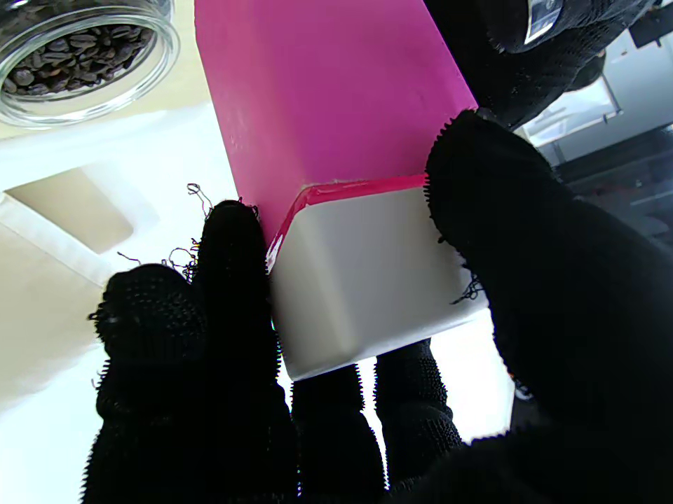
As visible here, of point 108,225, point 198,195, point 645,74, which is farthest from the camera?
point 645,74

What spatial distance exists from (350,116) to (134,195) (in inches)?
20.89

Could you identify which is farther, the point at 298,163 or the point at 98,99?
the point at 98,99

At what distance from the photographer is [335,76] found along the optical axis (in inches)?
4.52

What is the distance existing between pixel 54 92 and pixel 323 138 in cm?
17.7

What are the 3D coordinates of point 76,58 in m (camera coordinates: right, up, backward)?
(-0.131, 0.098, -0.191)

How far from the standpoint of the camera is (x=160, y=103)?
609mm

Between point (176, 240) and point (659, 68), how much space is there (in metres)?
4.250

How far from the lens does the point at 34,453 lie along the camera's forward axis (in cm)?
36.7

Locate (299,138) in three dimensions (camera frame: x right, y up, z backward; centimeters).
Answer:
(-1.0, 3.1, -10.5)

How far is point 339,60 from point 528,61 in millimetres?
79

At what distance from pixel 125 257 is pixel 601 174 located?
4331 millimetres

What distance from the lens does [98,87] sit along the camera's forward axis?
0.214 m

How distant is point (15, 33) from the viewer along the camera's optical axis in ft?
0.486

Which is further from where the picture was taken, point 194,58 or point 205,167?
point 205,167

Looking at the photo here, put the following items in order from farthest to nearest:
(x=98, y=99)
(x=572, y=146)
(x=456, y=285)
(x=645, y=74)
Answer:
(x=572, y=146)
(x=645, y=74)
(x=98, y=99)
(x=456, y=285)

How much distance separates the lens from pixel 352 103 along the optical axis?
11.4 centimetres

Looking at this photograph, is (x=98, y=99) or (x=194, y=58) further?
(x=194, y=58)

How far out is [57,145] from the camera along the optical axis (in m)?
0.498

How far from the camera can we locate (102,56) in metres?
0.199

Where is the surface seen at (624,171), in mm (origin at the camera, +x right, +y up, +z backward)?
(2712, 754, -3599)

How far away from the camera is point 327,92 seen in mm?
112

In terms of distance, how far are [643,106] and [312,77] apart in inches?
174.41
